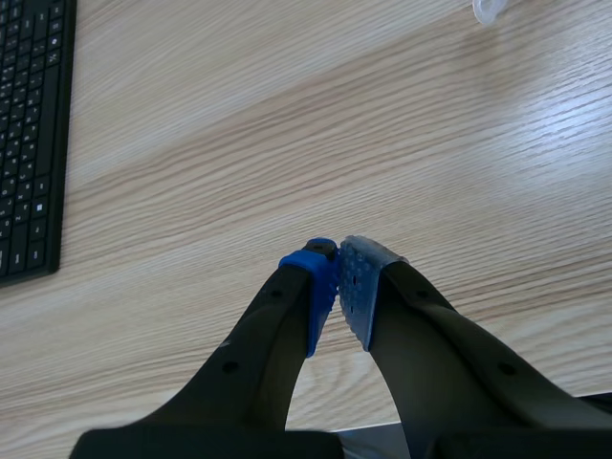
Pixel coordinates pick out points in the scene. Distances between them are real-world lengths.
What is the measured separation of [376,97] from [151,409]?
0.23 m

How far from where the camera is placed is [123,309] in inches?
9.97

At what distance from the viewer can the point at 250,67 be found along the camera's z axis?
25.9 cm

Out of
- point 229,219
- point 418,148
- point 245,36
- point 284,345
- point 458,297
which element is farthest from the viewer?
point 245,36

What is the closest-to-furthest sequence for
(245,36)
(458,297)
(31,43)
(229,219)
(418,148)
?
1. (458,297)
2. (418,148)
3. (229,219)
4. (245,36)
5. (31,43)

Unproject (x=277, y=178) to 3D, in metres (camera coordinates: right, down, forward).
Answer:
(-0.019, -0.036, 0.229)

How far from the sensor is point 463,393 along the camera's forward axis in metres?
0.07

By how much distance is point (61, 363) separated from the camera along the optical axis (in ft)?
0.87

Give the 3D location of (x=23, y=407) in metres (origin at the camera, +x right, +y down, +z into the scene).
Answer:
(-0.206, 0.123, 0.269)

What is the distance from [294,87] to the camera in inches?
9.44

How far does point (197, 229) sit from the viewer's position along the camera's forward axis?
0.800ft

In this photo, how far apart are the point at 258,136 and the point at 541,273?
175 mm

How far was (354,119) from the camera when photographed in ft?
0.71

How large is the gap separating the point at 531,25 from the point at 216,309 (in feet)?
0.75

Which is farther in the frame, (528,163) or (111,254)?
(111,254)

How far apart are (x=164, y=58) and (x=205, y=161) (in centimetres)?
10.9

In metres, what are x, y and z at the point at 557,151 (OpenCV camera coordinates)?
(0.115, -0.040, 0.172)

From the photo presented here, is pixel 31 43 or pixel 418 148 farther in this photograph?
pixel 31 43

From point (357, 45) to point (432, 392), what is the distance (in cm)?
21.3

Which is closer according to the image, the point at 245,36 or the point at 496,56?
the point at 496,56

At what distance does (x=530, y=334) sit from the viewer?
160 mm

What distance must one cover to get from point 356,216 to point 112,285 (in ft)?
0.59

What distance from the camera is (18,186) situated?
31.0 centimetres
